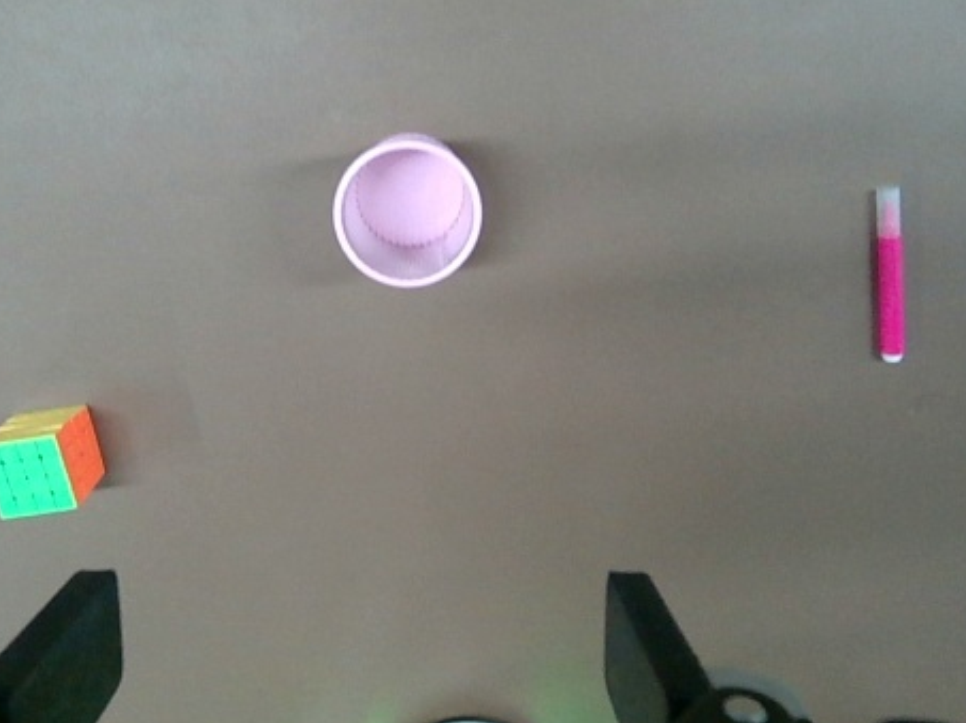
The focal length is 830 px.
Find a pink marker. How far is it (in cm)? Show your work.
Position in the image: (890, 301)
Edge pixels: (889, 186), (891, 361)
Size in pixels = sqrt((891 - 889)^2 + (361 - 186)^2) = 175 px
Physical size: about 13.1 cm
Depth = focal length * physical size / size in pixels = 830 * 13.1 / 175 = 62.1 cm
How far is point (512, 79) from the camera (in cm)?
57.5
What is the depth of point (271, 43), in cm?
57.0
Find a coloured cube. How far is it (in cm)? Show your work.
Position in the image: (41, 461)
Edge pixels: (29, 411), (54, 511)
Size in pixels = sqrt((54 - 29)^2 + (511 - 411)^2) = 103 px
Physical size: about 8.1 cm
Depth = focal length * physical size / size in pixels = 830 * 8.1 / 103 = 65.3 cm
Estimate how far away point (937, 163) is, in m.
0.588
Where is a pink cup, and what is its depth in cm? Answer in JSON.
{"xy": [406, 201], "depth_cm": 58.7}
